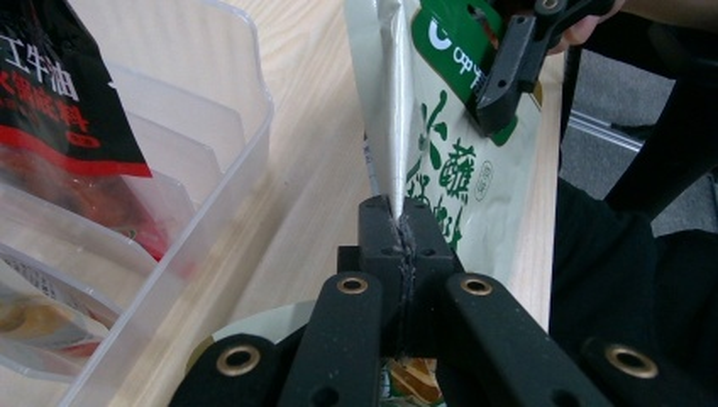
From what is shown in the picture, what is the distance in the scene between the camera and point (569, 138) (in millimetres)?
1210

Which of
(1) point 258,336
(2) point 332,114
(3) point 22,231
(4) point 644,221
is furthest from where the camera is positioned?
(4) point 644,221

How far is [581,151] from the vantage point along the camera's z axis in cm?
118.4

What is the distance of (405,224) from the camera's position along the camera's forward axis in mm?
94

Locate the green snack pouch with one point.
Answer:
[461,160]

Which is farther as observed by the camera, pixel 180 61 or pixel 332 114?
pixel 332 114

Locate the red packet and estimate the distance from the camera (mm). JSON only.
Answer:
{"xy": [68, 109], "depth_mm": 117}

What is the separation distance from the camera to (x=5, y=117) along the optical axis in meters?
0.13

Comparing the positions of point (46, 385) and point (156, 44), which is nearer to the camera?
point (46, 385)

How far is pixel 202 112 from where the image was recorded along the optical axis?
7.91 inches

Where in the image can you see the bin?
(246, 128)

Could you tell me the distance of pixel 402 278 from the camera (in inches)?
3.19

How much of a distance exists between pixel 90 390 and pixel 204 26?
18.0 cm

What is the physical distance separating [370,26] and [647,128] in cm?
151.5

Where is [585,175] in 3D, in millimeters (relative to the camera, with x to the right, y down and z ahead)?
(701, -88, 1135)

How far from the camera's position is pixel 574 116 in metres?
1.27

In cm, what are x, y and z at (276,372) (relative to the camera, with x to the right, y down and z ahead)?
(-1.3, 2.6, 5.6)

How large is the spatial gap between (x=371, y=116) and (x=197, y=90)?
0.17m

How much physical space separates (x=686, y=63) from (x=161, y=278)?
1.223 feet

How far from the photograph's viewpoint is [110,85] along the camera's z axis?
111 mm
